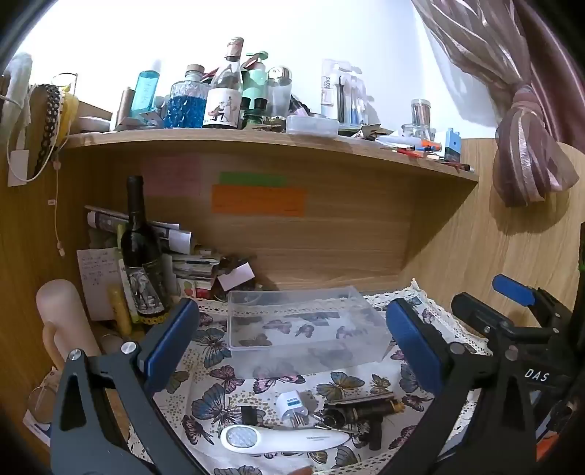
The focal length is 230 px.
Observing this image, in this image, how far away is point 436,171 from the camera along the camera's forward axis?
31.3cm

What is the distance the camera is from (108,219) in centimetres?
29.6

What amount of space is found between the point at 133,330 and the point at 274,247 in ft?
1.192

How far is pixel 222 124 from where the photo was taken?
0.856 feet

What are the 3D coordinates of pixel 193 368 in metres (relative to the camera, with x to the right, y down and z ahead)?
(-0.155, 0.207, 0.282)

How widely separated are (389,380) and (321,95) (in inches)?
21.86

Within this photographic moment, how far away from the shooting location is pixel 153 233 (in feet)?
1.005

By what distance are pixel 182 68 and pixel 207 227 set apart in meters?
0.393

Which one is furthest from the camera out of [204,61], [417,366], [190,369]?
[204,61]

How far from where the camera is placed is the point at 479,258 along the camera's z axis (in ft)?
1.109

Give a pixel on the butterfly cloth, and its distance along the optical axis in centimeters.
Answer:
(215, 365), 29.6 centimeters

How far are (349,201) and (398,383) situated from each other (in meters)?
0.408

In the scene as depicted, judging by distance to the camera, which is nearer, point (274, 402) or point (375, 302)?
point (274, 402)

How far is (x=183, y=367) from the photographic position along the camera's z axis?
0.911ft

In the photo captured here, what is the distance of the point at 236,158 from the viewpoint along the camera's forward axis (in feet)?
1.464

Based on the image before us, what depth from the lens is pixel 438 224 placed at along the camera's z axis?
0.465m

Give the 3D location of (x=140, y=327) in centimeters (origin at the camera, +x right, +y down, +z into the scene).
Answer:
(-29.9, 18.0, 33.9)

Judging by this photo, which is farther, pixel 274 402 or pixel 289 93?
pixel 289 93
